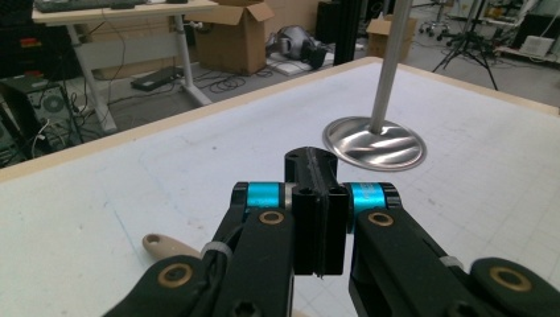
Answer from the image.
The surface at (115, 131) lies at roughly 155 centimeters from the camera.
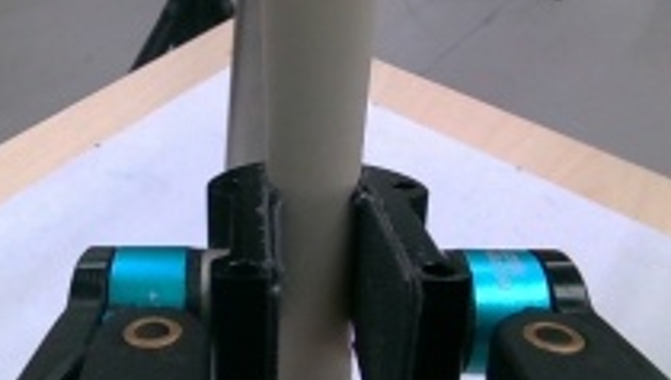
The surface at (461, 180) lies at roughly 53 centimeters from the camera.
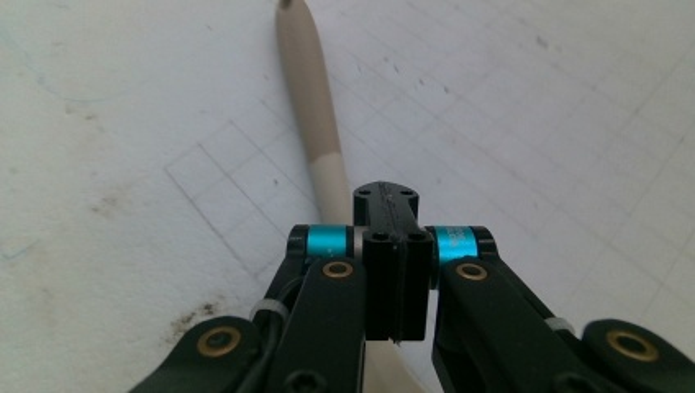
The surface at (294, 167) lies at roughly 17 centimeters from the camera.
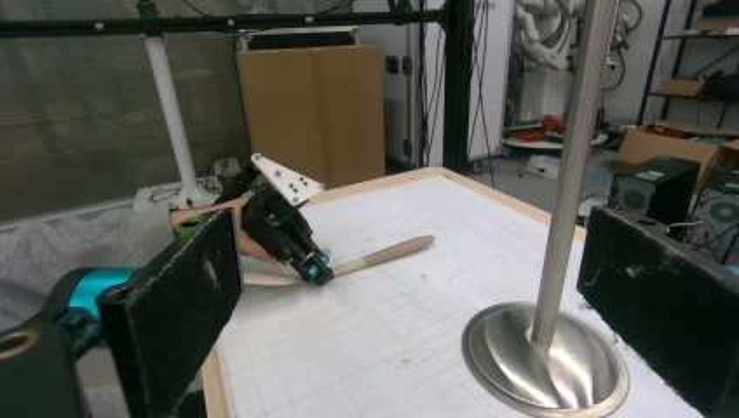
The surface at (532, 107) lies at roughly 335 centimeters from the camera.
